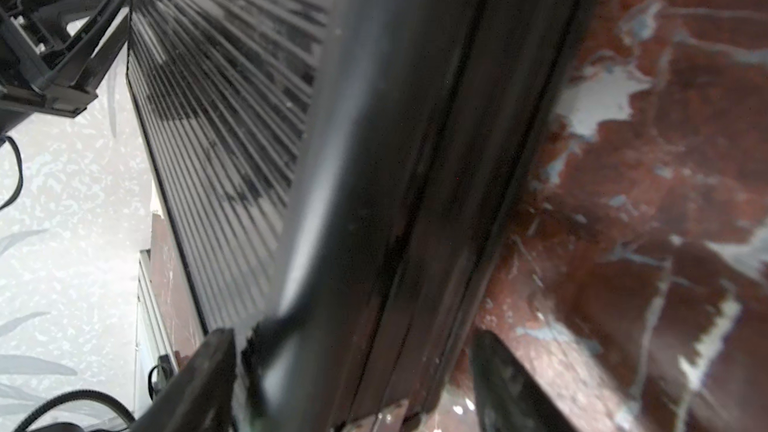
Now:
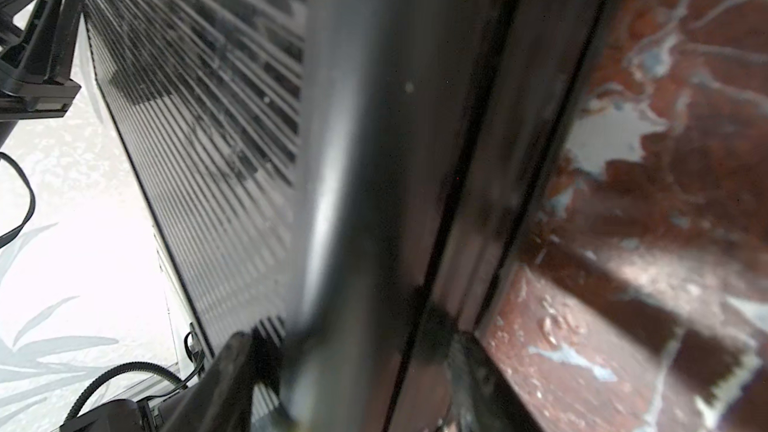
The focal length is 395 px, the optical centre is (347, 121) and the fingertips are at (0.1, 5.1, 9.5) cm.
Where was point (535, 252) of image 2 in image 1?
[528, 222]
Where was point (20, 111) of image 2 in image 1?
[38, 105]
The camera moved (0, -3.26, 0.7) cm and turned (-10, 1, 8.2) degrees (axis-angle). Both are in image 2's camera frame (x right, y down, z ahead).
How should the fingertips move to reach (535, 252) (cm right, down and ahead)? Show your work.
Match in image 1: (528, 222)
Lens distortion: small
Corrected for the turn = (528, 222) rotated by (10, -1, -8.2) degrees = (523, 125)
Parallax in y = 125 - 252 = -127 px
Pixels from centre = 125 - 121 = 4 px
Depth = (focal length * move down - pixels from centre * move ahead) / parallax = (395 * (-3.26) - 4 * 0.7) / (-127) = (-1287.7 - 2.8) / (-127) = -1290.5 / (-127) = 10.2 cm
Right of the camera ≈ 4.9 cm
Down from the camera ≈ 3.2 cm
From the fingertips = (right, down, depth) - fingertips = (4.9, 3.2, 10.2) - (0.1, 5.1, 9.5) = (4.8, -1.9, 0.7) cm
If I closed now, would that point be between the fingertips? no
